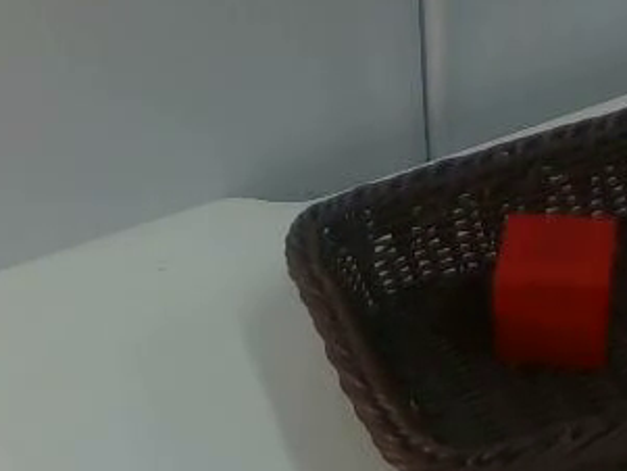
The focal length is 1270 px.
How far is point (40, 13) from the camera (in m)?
0.632
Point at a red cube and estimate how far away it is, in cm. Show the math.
Location: (555, 288)
Edges: (545, 366), (558, 216)
Span in the image = √((558 − 545)² + (366 − 216)²) = 151 px
Actual span ≈ 6.8 cm
Depth = focal length × actual span ÷ span in the image = 1270 × 6.8 ÷ 151 = 57.2 cm
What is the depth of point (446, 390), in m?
0.592
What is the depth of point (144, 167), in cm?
71.2
